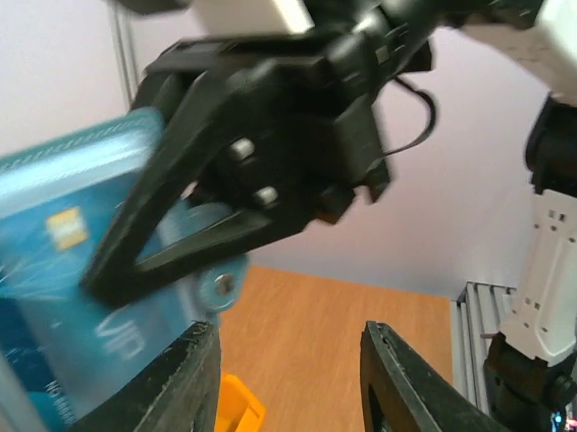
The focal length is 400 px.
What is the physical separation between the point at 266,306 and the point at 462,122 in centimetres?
48.3

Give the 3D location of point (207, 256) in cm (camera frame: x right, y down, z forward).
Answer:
(-2.9, 1.4, 14.2)

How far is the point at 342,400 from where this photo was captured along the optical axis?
577mm

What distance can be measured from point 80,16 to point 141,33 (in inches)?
4.57

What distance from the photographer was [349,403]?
572mm

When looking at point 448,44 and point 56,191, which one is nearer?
point 56,191

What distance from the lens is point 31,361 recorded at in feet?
0.387

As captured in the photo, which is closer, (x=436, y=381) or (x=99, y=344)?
(x=436, y=381)

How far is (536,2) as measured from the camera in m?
0.202

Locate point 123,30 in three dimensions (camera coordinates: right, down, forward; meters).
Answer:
(-0.332, -0.375, 0.786)

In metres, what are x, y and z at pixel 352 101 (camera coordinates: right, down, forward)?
(0.020, -0.036, 0.123)

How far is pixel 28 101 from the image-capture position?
645 mm

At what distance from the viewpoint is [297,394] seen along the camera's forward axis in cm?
58.8

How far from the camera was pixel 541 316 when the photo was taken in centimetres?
42.4

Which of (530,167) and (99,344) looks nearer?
(99,344)

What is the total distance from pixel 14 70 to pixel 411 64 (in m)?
0.659

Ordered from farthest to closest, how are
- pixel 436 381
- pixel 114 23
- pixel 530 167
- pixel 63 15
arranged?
1. pixel 114 23
2. pixel 63 15
3. pixel 530 167
4. pixel 436 381

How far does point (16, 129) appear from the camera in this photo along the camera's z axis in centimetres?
63.3

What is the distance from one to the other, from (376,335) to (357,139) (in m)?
0.069

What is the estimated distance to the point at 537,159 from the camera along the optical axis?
1.245ft

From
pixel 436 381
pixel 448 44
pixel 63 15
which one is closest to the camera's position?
pixel 436 381

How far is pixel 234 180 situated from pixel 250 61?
0.041 metres

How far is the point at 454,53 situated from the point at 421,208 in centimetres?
28.2
